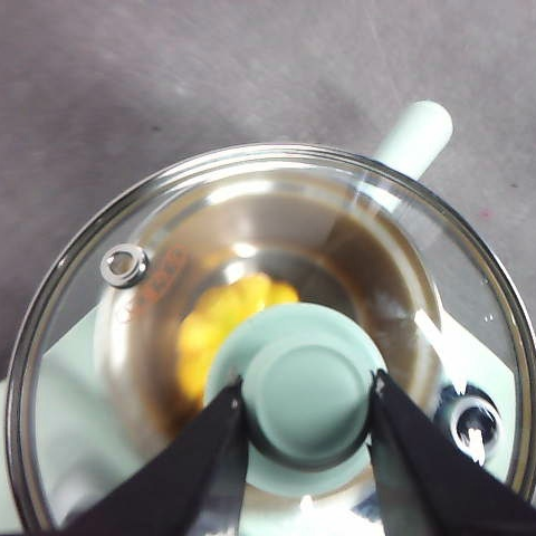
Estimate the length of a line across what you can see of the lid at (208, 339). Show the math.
Physical size ≈ 15.3 cm
Edges: (19, 339), (533, 339)
Size in the image = 533 - 19 = 514 px
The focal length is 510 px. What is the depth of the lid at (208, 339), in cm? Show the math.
Distance from the camera = focal length * physical size / size in the image = 510 * 15.3 / 514 = 15.2 cm
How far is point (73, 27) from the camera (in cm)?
40.8
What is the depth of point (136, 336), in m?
0.15
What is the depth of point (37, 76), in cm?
39.4
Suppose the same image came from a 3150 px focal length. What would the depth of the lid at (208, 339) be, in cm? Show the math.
Distance from the camera = focal length * physical size / size in the image = 3150 * 15.3 / 514 = 93.8 cm
